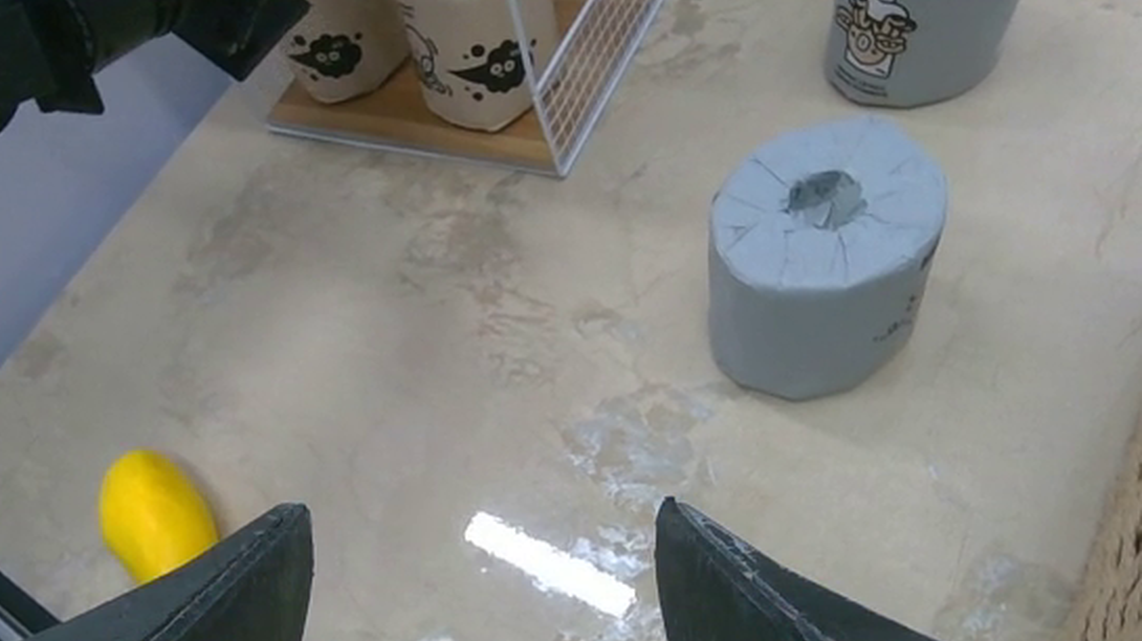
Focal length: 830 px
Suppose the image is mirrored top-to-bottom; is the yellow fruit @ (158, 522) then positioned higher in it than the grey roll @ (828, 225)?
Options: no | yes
yes
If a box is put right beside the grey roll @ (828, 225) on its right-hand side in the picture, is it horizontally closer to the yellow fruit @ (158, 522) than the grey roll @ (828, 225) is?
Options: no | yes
no
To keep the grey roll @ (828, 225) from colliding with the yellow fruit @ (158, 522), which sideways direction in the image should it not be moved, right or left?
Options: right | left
left
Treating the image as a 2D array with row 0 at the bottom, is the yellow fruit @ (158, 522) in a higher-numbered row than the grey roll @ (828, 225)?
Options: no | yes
no
